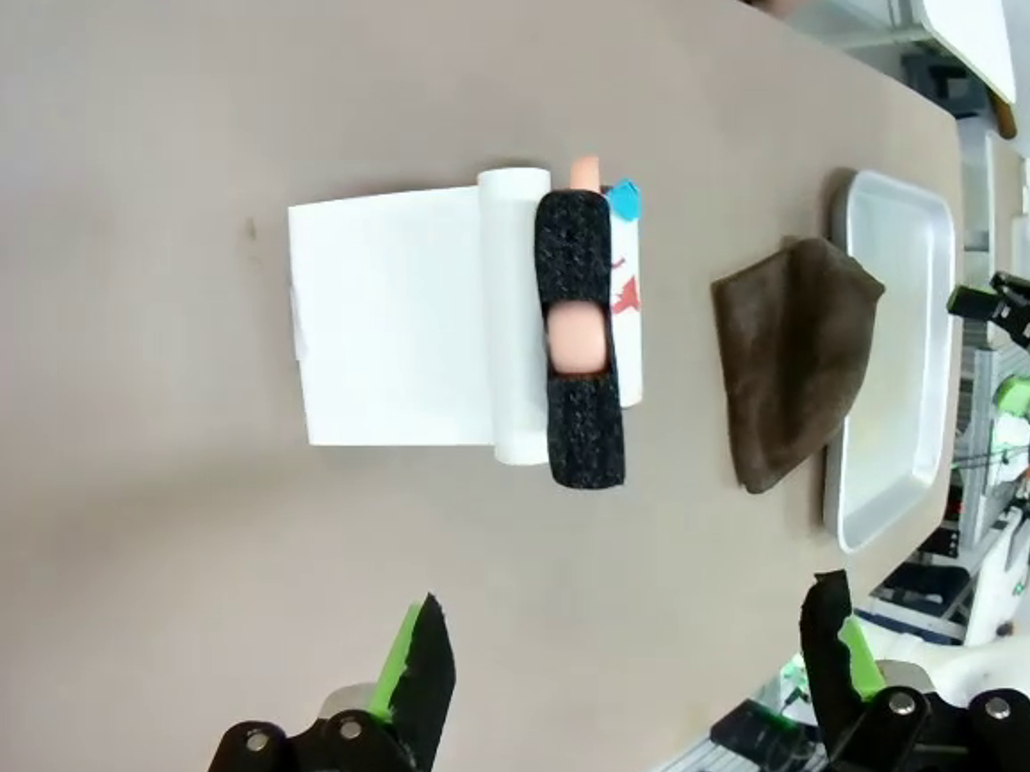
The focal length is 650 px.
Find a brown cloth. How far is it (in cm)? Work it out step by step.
Position in the image: (793, 312)
Opposite edges: (792, 246), (817, 450)
Apparent size = sqrt((817 - 792)^2 + (450 - 246)^2) = 206 px
Real size ≈ 15.8 cm
Depth = focal length * real size / apparent size = 650 * 15.8 / 206 = 49.9 cm
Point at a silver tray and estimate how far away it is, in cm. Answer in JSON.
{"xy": [893, 227], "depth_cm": 60.8}
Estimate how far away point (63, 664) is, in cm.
20.0
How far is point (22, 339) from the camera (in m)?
0.182
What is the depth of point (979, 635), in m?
1.762
